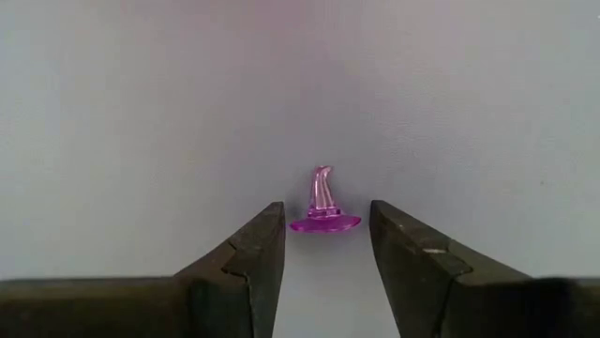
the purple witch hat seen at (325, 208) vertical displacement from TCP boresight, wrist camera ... up by 4 millimetres
